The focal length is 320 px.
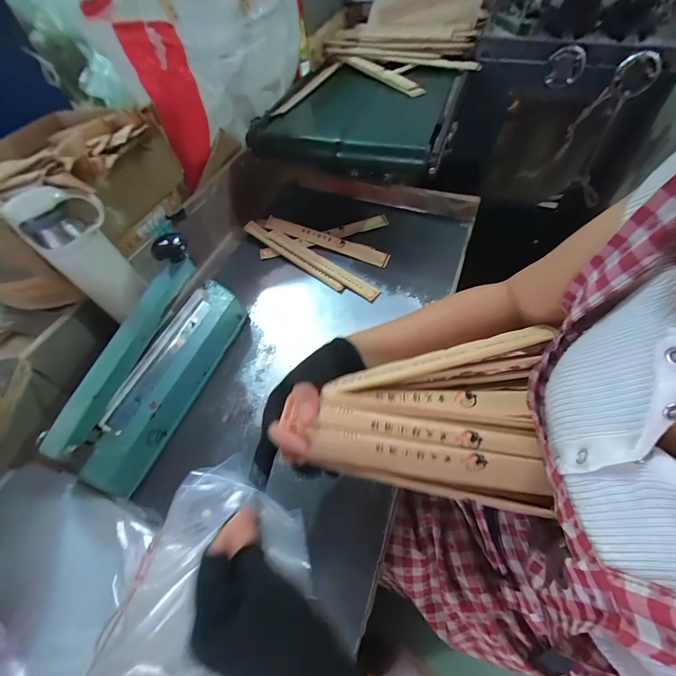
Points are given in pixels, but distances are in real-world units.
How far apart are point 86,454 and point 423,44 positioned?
953 mm

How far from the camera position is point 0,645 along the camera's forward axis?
30.0 cm

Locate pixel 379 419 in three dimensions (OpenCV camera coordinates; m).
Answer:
(0.037, 0.073, 0.284)

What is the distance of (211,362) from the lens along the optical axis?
19.04 inches

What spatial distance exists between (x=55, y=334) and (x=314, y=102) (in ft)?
2.083

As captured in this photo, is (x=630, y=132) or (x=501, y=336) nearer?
(x=501, y=336)

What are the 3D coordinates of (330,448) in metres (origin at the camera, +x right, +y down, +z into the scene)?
(-0.007, 0.097, 0.280)

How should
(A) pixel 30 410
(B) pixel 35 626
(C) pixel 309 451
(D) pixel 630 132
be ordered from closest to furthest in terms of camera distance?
(C) pixel 309 451, (B) pixel 35 626, (A) pixel 30 410, (D) pixel 630 132

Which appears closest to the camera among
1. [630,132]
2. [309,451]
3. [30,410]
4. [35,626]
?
[309,451]

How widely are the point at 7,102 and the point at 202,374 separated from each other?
3.089 ft

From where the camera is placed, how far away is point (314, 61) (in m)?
0.753

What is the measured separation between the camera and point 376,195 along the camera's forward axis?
682 millimetres

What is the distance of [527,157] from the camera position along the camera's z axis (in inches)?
30.68

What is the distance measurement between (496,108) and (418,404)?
732mm

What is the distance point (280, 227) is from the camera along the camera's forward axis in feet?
2.112

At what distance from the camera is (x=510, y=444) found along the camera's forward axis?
0.916 ft

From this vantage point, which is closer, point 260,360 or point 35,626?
point 35,626

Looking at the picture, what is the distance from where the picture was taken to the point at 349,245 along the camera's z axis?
613 millimetres

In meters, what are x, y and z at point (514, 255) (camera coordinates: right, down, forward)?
(0.550, -0.256, 0.990)

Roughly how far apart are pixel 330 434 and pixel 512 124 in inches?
32.24

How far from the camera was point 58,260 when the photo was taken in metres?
0.372

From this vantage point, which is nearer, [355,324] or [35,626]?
[35,626]

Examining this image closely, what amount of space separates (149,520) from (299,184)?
645mm
